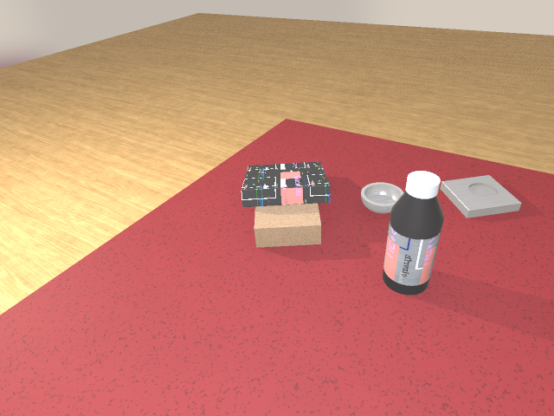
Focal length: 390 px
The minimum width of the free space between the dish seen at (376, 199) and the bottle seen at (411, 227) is 8.9 cm.
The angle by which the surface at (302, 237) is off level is 90°.
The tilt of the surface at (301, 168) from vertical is 75°.
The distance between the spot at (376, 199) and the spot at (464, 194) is 12.3 cm.
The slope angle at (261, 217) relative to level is 0°.
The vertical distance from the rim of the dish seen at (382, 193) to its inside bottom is 1.6 cm.
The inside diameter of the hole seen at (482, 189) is 3.8 cm.
